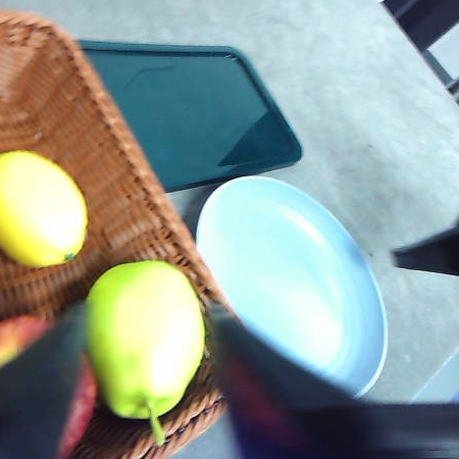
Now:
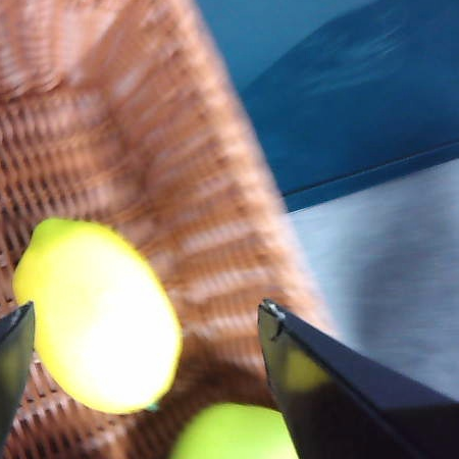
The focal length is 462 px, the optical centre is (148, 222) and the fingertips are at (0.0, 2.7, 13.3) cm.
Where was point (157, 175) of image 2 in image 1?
[66, 150]
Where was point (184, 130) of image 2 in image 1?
[82, 116]
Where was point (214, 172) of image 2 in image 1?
[103, 135]
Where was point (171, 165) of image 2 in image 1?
[75, 141]
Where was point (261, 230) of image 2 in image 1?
[135, 162]
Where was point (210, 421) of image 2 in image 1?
[115, 270]
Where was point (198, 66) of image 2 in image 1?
[88, 76]
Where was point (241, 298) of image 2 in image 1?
[128, 212]
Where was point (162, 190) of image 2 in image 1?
[70, 159]
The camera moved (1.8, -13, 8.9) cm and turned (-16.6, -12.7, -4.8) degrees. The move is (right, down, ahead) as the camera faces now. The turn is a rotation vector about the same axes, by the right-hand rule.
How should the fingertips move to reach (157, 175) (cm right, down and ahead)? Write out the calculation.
Same point in image 1: (66, 150)
Lens distortion: small
Without the rotation = (66, 150) rotated by (16.6, 12.7, 4.8) degrees = (180, 1)
Parallax in y = 1 - 175 = -174 px
Pixels from centre = 1 - 222 = -221 px
Depth = (focal length * move down - pixels from centre * move ahead) / parallax = (462 * (-13) - (-221) * 8.9) / (-174) = (-6006 - (-1966.9)) / (-174) = -4039.1 / (-174) = 23.2 cm
Right of the camera = (x - centre x) * depth / focal length = (157 - 148) * 23.2 / 462 = 0.5 cm
Down from the camera = (y - centre y) * depth / focal length = (175 - 222) * 23.2 / 462 = -2.4 cm
From the fingertips = (right, down, depth) - fingertips = (0.5, -2.4, 23.2) - (0.0, 2.7, 13.3) = (0.5, -5.1, 9.9) cm
Would closing now pinch that exact spot? no
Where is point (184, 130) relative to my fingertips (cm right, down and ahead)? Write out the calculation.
Same point in image 1: (82, 116)
Lens distortion: small
Without the rotation = (82, 116) rotated by (16.6, 12.7, 4.8) degrees = (200, -40)
Parallax in y = -40 - 130 = -170 px
Pixels from centre = -40 - 222 = -262 px
Depth = (focal length * move down - pixels from centre * move ahead) / parallax = (462 * (-13) - (-262) * 8.9) / (-170) = (-6006 - (-2331.8)) / (-170) = -3674.2 / (-170) = 21.6 cm
Right of the camera = (x - centre x) * depth / focal length = (184 - 148) * 21.6 / 462 = 1.7 cm
Down from the camera = (y - centre y) * depth / focal length = (130 - 222) * 21.6 / 462 = -4.3 cm
From the fingertips = (right, down, depth) - fingertips = (1.7, -4.3, 21.6) - (0.0, 2.7, 13.3) = (1.7, -7.0, 8.3) cm
Would closing now pinch that exact spot? no
